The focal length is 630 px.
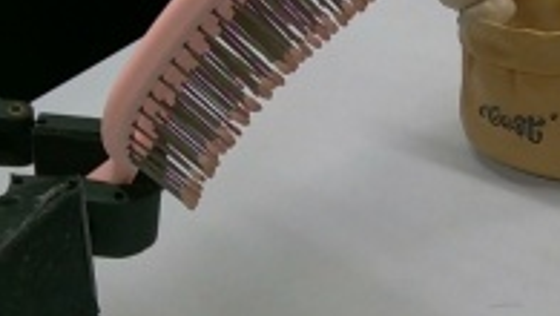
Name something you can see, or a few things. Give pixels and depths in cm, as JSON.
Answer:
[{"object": "small tan pouch", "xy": [555, 79], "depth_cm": 23.4}]

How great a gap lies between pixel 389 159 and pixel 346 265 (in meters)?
0.074

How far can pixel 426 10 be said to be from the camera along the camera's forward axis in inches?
17.53

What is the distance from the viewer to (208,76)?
0.151 m

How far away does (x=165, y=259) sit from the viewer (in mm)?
318

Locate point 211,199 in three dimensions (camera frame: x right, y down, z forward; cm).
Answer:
(-3.7, 2.3, 34.5)

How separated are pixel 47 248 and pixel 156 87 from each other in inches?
2.99

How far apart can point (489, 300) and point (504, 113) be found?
0.080m

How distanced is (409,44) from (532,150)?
171 millimetres

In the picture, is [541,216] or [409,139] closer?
[541,216]

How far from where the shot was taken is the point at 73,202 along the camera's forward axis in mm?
88

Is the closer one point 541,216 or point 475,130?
point 541,216

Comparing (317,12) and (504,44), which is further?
(504,44)

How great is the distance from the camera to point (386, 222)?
0.938 feet

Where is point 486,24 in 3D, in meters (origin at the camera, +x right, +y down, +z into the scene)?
(0.083, -0.054, 0.244)

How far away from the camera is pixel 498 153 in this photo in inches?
10.95

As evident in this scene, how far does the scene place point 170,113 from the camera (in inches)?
6.18

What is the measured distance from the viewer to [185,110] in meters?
0.156
